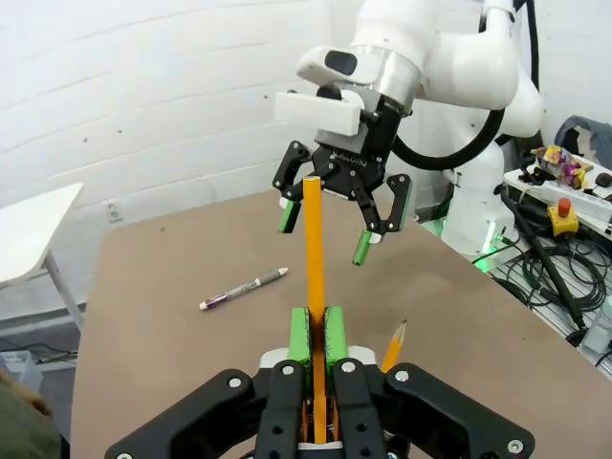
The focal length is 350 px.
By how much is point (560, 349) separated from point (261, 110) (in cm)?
140.0

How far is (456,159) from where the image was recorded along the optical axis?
421mm

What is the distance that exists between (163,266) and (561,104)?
8.592 ft

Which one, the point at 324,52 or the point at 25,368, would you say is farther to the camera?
the point at 25,368

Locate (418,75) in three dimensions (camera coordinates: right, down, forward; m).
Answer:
(0.117, -0.164, 0.320)

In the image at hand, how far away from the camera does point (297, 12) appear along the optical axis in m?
1.287

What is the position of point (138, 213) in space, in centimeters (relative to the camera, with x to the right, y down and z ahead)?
(-75.6, -9.1, 144.3)

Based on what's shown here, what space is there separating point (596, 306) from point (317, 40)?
4.694ft

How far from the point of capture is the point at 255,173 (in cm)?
155.6

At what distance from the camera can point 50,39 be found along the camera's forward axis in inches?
38.27

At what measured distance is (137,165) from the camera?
135.5 centimetres

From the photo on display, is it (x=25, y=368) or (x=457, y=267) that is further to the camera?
(x=25, y=368)

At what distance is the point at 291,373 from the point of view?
3.98 inches

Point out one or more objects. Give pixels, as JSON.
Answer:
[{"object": "yellow-orange pencil", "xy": [312, 258]}]

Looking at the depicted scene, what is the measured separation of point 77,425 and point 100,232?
1348 millimetres

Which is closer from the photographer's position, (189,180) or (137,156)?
(137,156)

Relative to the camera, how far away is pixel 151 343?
1.302 feet

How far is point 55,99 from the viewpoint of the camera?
1098 mm
